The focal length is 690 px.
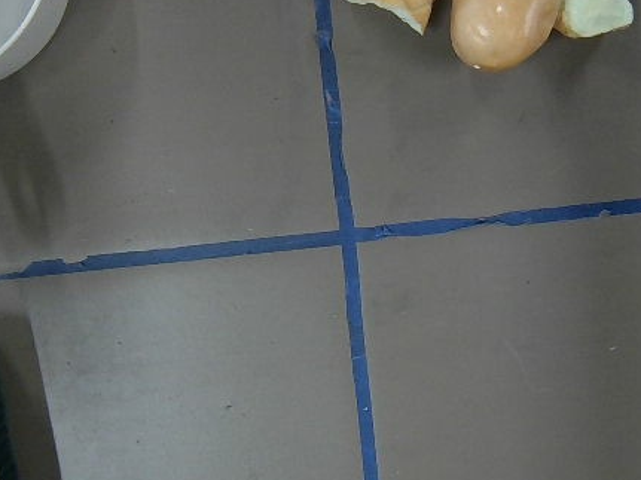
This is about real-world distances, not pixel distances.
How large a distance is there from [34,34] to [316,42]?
17.0cm

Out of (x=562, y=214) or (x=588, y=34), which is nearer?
(x=588, y=34)

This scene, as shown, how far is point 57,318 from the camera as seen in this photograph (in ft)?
1.56

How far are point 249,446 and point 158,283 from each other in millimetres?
130

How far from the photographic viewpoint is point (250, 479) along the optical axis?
0.48 meters

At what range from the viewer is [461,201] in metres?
0.47

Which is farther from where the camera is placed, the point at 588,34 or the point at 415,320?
the point at 415,320

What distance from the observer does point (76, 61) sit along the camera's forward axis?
1.505ft

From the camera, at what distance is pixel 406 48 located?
0.46 metres

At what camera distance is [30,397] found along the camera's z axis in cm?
48.0

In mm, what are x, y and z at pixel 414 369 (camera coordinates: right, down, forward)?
(65, 90, 477)

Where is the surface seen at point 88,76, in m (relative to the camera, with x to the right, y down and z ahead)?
(-0.150, -0.106, 0.460)

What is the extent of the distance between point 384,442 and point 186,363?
14.9 centimetres

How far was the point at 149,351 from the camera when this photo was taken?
476 millimetres

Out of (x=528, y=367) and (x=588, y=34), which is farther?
(x=528, y=367)

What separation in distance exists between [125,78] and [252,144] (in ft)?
0.30

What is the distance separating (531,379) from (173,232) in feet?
0.88

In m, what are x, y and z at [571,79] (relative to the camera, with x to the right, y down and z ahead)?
(0.167, -0.107, 0.458)

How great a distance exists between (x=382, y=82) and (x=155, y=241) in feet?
0.61

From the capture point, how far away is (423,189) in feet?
1.53

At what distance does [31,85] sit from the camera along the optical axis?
0.46 m
